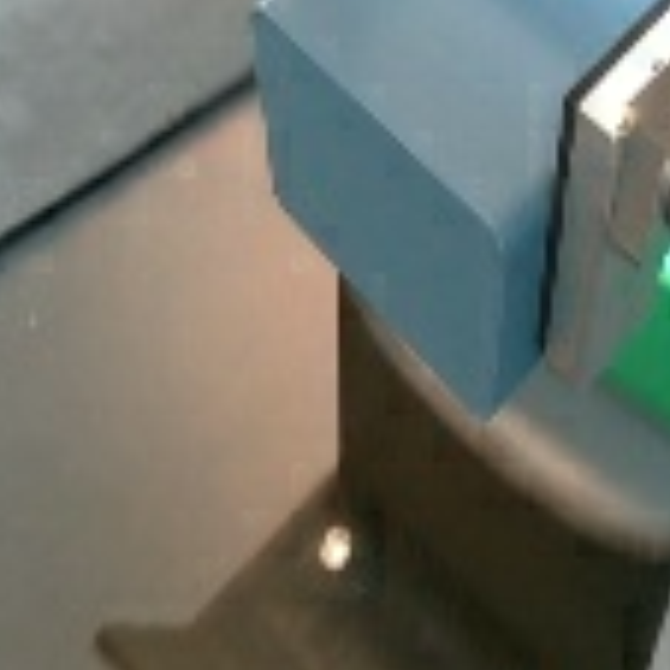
The distance of the surface at <198, 198> from the surface at <44, 139> is about 68 mm.
In this image, the depth of the surface at <145, 305> is roughly 387 mm.
From the lens, the surface at <406, 459> is about 298 mm away.
Out of the surface at <595, 601> and the surface at <198, 198>, the one further from the camera is the surface at <198, 198>.
Relative to the camera, the surface at <459, 56> sits at a depth of 126 mm.
Between the surface at <44, 139> and the surface at <370, 364>, the one closer to the camera is the surface at <370, 364>.
The direct distance between the surface at <370, 364> and the surface at <595, 601> works out to 88 mm.
